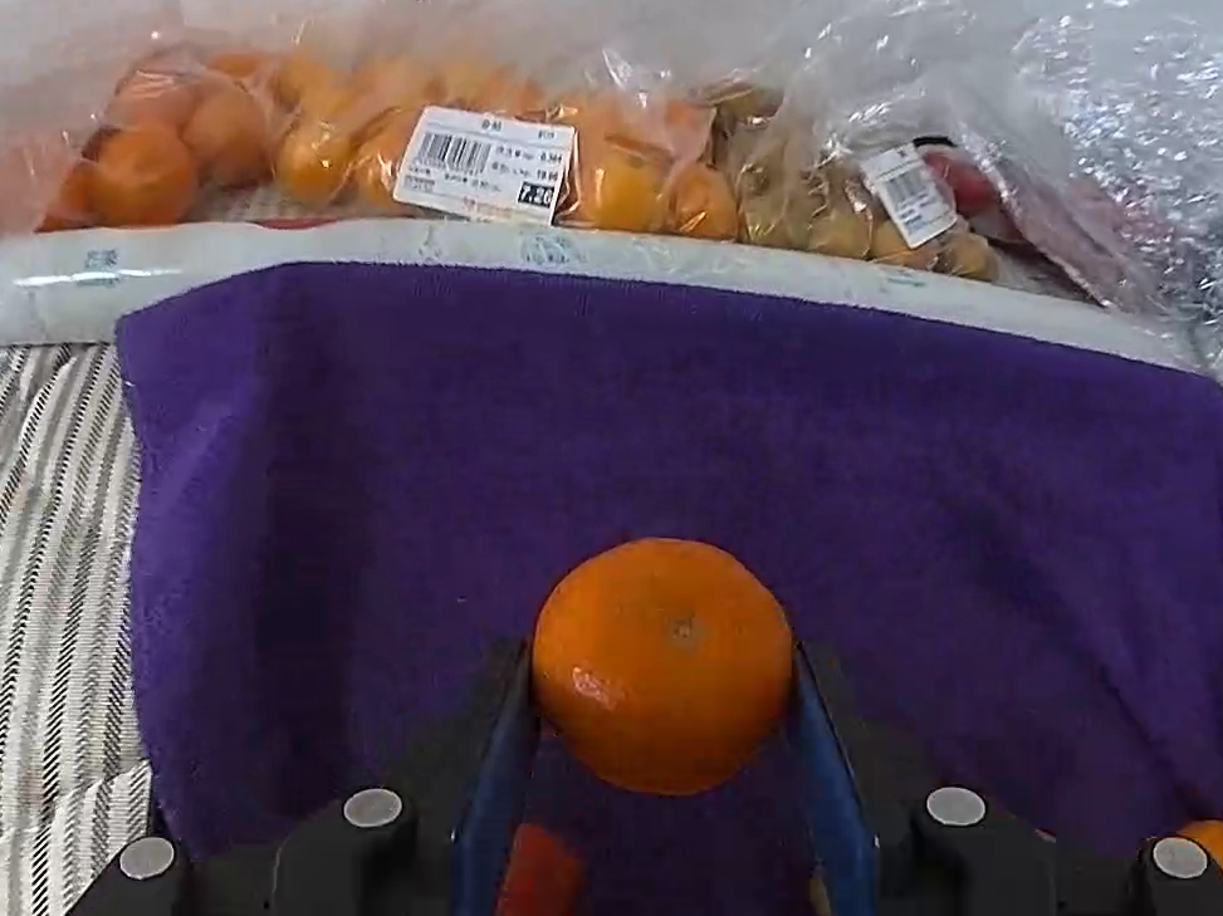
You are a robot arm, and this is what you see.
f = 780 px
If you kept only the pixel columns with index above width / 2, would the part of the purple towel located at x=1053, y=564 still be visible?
yes
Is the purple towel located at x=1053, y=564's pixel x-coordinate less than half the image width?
no
